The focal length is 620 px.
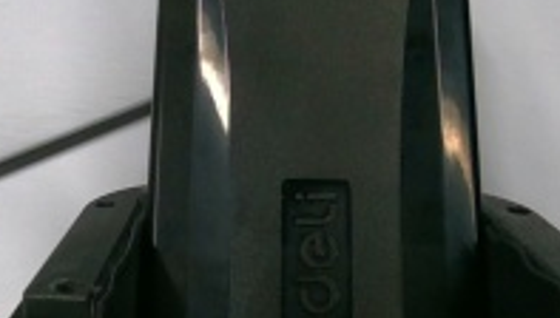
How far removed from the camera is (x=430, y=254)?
0.264 ft

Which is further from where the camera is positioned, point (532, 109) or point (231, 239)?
point (532, 109)

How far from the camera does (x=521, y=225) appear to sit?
8.2 cm

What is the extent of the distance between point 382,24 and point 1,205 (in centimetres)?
7.7

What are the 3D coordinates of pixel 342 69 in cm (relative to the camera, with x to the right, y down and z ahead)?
(0.8, -1.2, 8.6)

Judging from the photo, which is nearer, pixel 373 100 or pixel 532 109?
pixel 373 100

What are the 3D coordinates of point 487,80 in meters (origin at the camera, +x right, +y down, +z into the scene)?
(0.046, -0.017, 0.140)

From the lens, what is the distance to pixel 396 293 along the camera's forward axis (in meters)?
0.08

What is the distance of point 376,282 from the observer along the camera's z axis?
3.11 inches

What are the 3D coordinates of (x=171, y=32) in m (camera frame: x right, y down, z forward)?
(-0.015, -0.017, 0.086)

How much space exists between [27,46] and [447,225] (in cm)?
9.2

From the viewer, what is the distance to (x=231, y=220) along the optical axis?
80 mm

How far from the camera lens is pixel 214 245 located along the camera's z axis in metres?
0.08

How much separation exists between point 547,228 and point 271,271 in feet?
0.12

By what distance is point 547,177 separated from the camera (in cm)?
13.6

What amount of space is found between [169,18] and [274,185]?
28 millimetres

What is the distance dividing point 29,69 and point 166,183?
2.40 inches

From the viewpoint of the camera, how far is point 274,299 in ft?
0.25

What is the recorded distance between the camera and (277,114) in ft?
0.27

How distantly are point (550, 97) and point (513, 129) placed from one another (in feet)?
0.04
